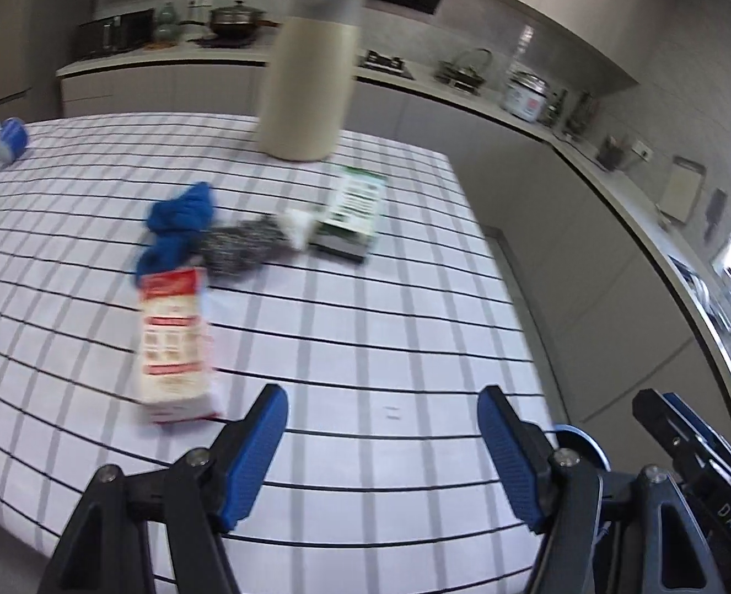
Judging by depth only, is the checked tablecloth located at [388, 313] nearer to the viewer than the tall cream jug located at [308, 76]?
Yes.

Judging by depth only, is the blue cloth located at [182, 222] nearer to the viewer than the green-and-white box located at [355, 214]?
Yes.

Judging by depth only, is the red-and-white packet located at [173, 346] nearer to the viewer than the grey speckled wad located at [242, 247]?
Yes.

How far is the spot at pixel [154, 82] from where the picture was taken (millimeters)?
Around 1217 millimeters.

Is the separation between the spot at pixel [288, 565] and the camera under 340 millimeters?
Yes.

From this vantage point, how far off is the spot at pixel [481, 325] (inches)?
The spot at pixel [481, 325] sits about 12.6 inches away.

